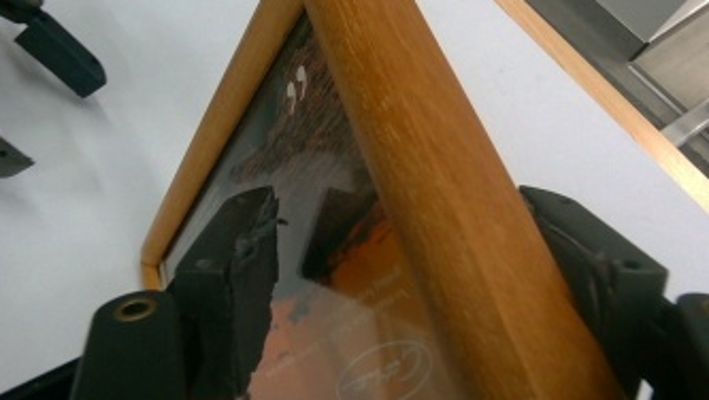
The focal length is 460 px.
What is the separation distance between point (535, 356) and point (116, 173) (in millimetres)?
229

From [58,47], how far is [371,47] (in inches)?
8.13

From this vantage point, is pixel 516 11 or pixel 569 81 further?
pixel 516 11

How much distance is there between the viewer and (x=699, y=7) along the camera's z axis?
5.605 feet

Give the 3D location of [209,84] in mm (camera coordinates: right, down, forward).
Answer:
(-86, -69, 275)

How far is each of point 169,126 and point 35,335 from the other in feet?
0.392

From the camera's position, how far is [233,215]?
0.286 ft

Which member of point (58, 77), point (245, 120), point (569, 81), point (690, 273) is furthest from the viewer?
point (569, 81)

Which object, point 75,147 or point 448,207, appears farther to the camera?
point 75,147

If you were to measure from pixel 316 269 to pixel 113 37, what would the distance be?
0.812 feet

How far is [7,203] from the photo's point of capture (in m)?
0.215

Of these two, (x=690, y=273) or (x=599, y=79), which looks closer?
(x=690, y=273)

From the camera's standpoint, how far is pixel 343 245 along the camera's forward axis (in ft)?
0.301

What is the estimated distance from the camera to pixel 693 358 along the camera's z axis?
5.8 cm

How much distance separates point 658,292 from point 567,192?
0.834ft

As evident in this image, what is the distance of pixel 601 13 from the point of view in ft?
5.258

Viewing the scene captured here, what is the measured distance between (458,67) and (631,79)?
4.888 feet

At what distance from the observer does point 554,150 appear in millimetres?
317

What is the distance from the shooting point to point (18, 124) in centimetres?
23.4

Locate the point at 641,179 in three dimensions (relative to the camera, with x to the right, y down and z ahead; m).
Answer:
(0.203, -0.014, 0.325)

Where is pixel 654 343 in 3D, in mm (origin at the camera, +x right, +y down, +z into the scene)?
(43, 21, 67)

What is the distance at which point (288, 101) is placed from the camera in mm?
112

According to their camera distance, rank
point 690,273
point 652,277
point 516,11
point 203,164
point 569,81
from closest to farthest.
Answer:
point 652,277 < point 203,164 < point 690,273 < point 569,81 < point 516,11
